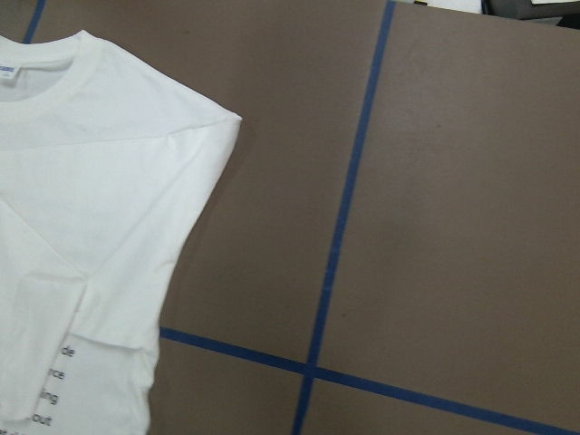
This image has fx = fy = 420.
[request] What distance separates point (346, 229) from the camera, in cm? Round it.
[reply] ~42 cm
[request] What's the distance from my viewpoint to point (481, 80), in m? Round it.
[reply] ~0.44 m
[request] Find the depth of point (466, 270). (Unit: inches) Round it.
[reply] ~16 in
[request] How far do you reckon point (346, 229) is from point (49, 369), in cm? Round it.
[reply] ~32 cm
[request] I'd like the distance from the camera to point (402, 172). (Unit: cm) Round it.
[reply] ~42 cm
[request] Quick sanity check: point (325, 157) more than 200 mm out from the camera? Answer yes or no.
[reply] Yes
